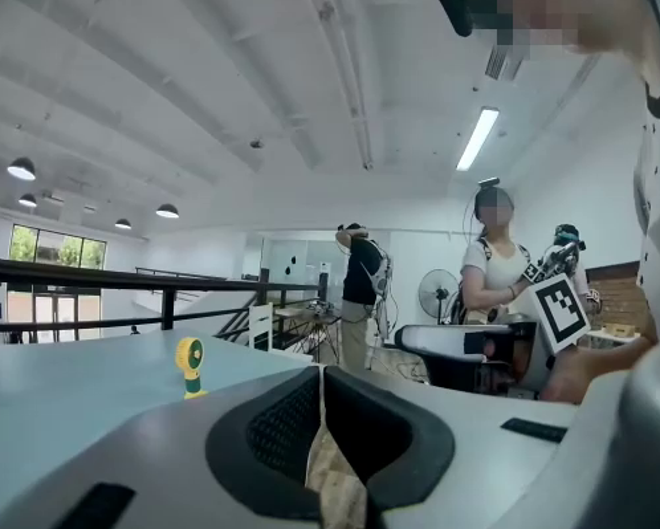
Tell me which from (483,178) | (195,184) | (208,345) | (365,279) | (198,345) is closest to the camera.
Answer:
(198,345)

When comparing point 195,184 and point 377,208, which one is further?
point 195,184

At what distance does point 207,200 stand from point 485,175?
6.518 metres

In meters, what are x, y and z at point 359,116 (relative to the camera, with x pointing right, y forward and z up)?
(0.440, 2.435, 2.087)

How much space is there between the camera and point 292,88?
2176mm

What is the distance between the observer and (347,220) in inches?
153.33

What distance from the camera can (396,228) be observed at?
11.800ft

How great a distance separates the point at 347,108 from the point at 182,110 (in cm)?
254.3

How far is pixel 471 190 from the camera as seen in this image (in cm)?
328.8

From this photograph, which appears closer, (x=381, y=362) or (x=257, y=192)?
(x=381, y=362)

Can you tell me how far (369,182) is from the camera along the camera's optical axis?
384.8cm

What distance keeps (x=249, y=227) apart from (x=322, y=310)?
3.227 meters

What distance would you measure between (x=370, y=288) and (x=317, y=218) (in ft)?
8.298

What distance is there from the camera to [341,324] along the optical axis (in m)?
1.995

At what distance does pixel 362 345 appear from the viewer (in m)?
1.920

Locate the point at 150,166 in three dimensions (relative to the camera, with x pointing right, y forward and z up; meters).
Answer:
(-3.990, 3.241, 2.248)

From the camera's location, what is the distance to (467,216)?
324.2 centimetres

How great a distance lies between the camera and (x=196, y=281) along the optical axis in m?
1.084

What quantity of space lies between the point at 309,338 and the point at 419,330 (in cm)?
318.6

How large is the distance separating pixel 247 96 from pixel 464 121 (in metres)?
3.174

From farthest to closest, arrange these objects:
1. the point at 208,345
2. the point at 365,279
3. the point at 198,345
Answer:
the point at 365,279, the point at 208,345, the point at 198,345

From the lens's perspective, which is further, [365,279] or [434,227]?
[434,227]

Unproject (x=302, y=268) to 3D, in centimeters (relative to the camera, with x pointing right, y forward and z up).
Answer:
(-78.9, 574.3, -11.5)
